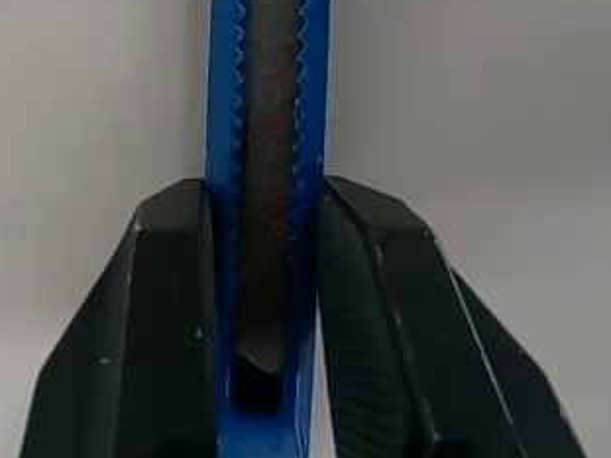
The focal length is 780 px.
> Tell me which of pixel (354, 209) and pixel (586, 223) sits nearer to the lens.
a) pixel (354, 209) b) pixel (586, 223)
a
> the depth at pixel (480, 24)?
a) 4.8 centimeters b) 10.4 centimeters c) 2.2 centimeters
b
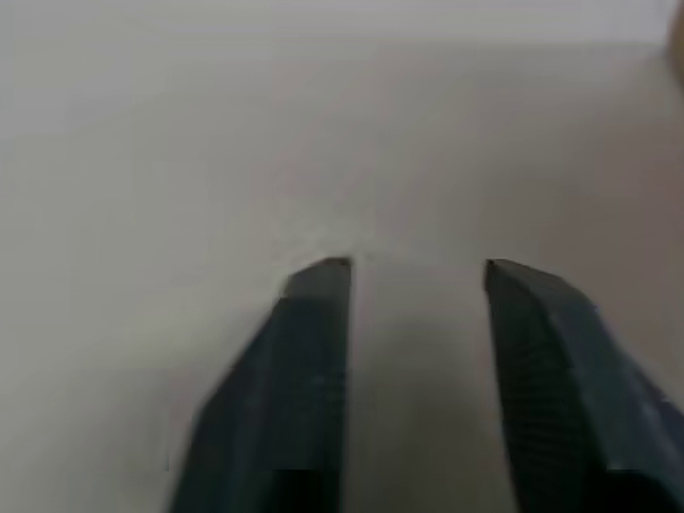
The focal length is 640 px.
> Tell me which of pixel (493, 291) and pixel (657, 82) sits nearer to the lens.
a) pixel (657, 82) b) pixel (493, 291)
b
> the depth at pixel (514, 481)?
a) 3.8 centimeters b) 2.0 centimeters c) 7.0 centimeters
c
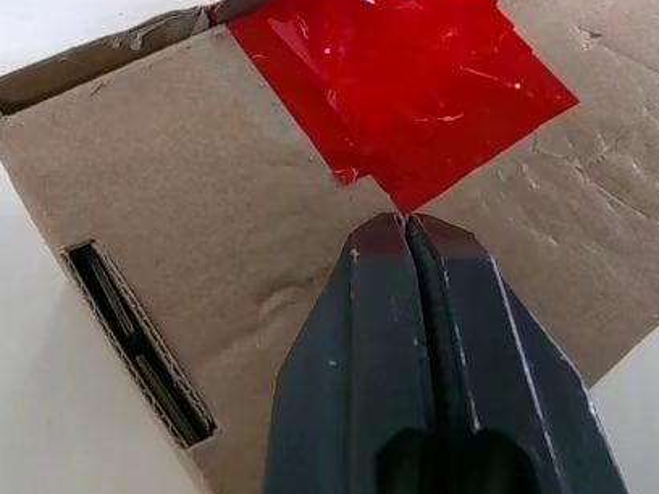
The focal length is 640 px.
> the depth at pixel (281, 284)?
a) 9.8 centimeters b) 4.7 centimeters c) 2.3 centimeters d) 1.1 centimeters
a
